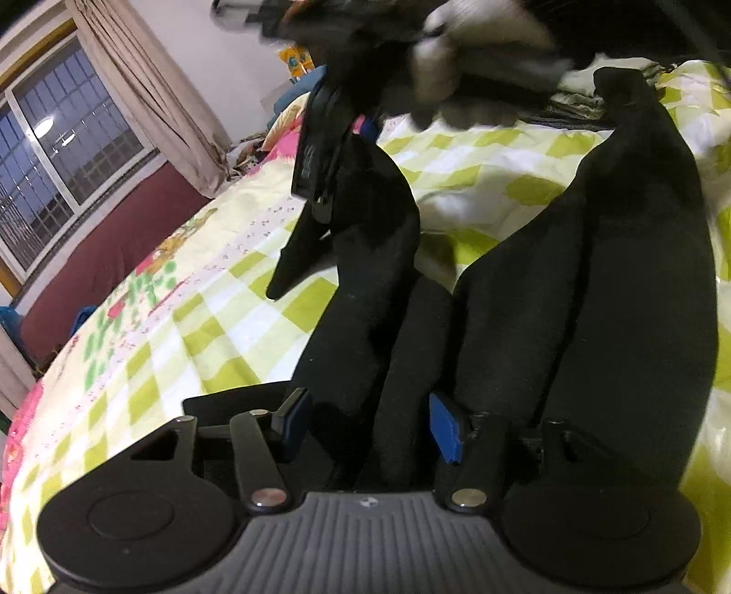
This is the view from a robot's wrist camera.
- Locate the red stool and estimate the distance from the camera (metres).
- I can't find the red stool in this picture.
